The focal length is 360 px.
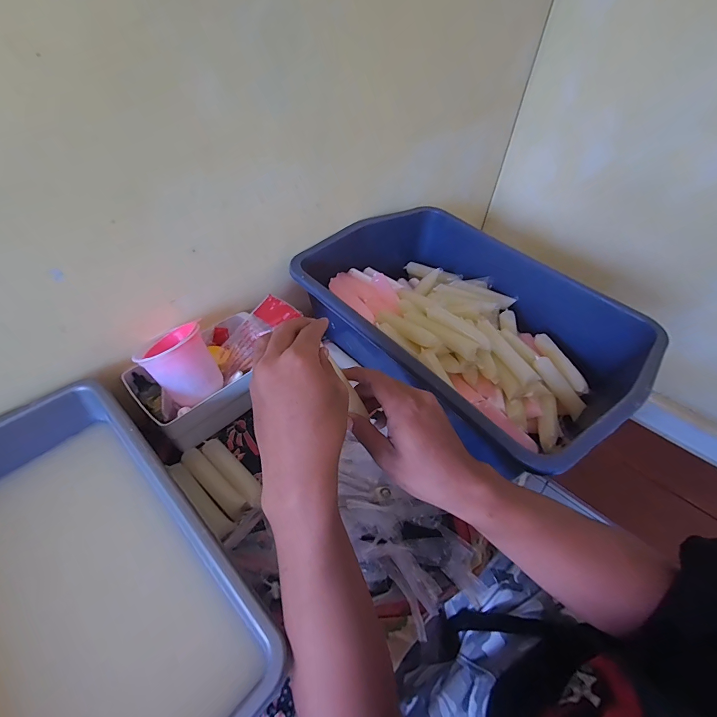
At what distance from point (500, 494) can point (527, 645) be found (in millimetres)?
267

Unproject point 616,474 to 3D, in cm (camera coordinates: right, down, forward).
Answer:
(66.4, 29.8, 93.0)

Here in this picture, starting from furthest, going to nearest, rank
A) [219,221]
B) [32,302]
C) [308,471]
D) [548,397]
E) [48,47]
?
[548,397]
[219,221]
[32,302]
[48,47]
[308,471]

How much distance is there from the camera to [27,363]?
0.391 metres

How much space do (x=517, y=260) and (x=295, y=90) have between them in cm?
43.6

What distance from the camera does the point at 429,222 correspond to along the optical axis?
28.25 inches

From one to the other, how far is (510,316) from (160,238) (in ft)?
1.783

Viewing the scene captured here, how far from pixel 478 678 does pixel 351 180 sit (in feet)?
2.351

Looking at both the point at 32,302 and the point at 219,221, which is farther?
the point at 219,221

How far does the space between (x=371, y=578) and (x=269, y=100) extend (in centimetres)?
57.7

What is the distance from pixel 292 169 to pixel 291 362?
36.6 cm

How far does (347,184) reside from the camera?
59.6 cm

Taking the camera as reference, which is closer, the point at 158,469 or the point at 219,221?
the point at 158,469

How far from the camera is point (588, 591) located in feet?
1.056

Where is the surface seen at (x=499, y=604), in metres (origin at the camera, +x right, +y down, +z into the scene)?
(0.197, 0.343, 0.504)

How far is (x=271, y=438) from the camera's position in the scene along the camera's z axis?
264mm

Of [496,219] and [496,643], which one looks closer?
[496,643]

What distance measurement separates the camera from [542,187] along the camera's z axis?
3.184ft

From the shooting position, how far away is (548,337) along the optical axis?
600mm

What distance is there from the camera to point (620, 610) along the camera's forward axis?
31.9 centimetres

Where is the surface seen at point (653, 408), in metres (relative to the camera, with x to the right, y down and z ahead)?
(0.822, 0.140, 1.007)

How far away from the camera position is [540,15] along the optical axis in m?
0.767

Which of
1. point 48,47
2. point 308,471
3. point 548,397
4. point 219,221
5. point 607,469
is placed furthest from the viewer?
point 607,469
